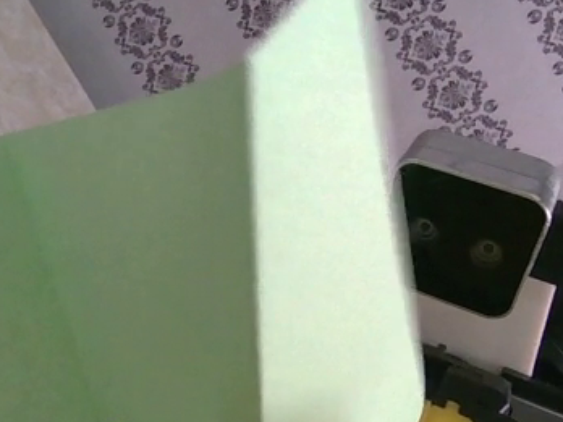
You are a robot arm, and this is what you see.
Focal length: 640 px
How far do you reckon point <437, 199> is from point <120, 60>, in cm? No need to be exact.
65
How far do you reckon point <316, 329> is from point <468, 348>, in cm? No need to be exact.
12
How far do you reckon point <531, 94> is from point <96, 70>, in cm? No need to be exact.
49
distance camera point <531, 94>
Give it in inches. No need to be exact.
27
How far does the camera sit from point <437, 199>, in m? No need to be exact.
0.17
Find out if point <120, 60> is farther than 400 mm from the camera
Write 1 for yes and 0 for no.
1
